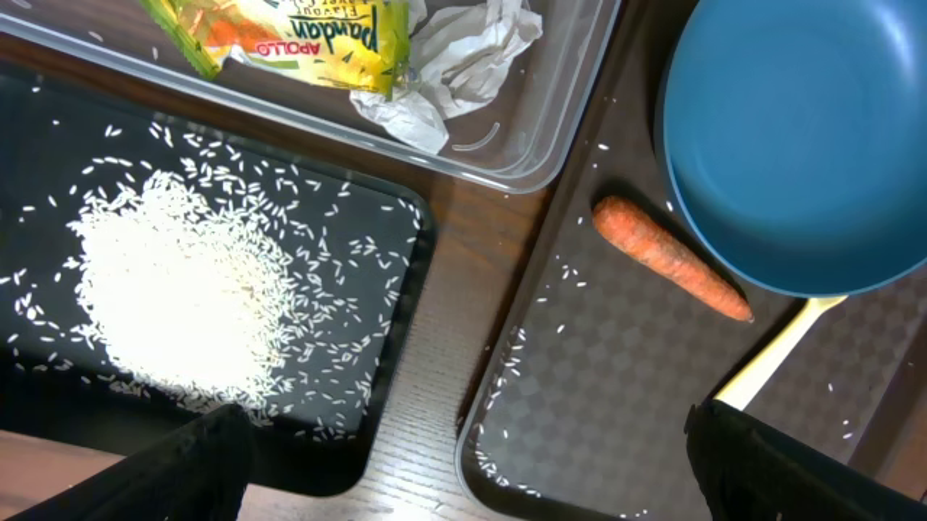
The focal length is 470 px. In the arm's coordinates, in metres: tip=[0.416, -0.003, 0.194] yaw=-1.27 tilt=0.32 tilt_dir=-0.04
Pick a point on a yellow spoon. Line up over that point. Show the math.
Yellow spoon: pixel (739, 392)
Going straight down, the gripper lands at: (430, 265)
Offset right in the image ≈ 0.208 m
Offset up in the image ≈ -0.088 m
Image right, in the arm's axes = (cos(yaw), sin(yaw)) = (cos(-1.27), sin(-1.27)) = (0.296, -0.955)
Image up, in the arm's axes = (-sin(yaw), cos(yaw)) = (0.955, 0.296)
Move = offset right * image right + offset up * image up = 0.208 * (0.296, -0.955) + (-0.088) * (0.955, 0.296) = (-0.022, -0.225) m
New position = tip + move = (0.416, -0.003) + (-0.022, -0.225) = (0.394, -0.228) m
Distance to move = sqrt((-0.022)^2 + (-0.225)^2) = 0.226 m
Lined up before moving (within 0.02 m)? 0.226 >= 0.02, so no
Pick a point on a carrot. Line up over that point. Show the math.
Carrot: pixel (626, 226)
Going straight down, the gripper lands at: (430, 265)
Offset right in the image ≈ 0.113 m
Offset up in the image ≈ 0.027 m
Image right, in the arm's axes = (cos(yaw), sin(yaw)) = (cos(-1.27), sin(-1.27)) = (0.296, -0.955)
Image up, in the arm's axes = (-sin(yaw), cos(yaw)) = (0.955, 0.296)
Move = offset right * image right + offset up * image up = 0.113 * (0.296, -0.955) + 0.027 * (0.955, 0.296) = (0.059, -0.100) m
New position = tip + move = (0.416, -0.003) + (0.059, -0.100) = (0.475, -0.103) m
Distance to move = sqrt(0.059^2 + (-0.100)^2) = 0.116 m
Lined up before moving (within 0.02 m)? 0.116 >= 0.02, so no
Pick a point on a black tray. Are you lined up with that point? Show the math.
Black tray: pixel (63, 405)
Going straight down, the gripper lands at: (430, 265)
Offset right in the image ≈ -0.219 m
Offset up in the image ≈ -0.082 m
Image right, in the arm's axes = (cos(yaw), sin(yaw)) = (cos(-1.27), sin(-1.27)) = (0.296, -0.955)
Image up, in the arm's axes = (-sin(yaw), cos(yaw)) = (0.955, 0.296)
Move = offset right * image right + offset up * image up = -0.219 * (0.296, -0.955) + (-0.082) * (0.955, 0.296) = (-0.143, 0.185) m
New position = tip + move = (0.416, -0.003) + (-0.143, 0.185) = (0.273, 0.182) m
Distance to move = sqrt((-0.143)^2 + 0.185^2) = 0.234 m
Lined up (within 0.02 m)? 0.234 >= 0.02, so no
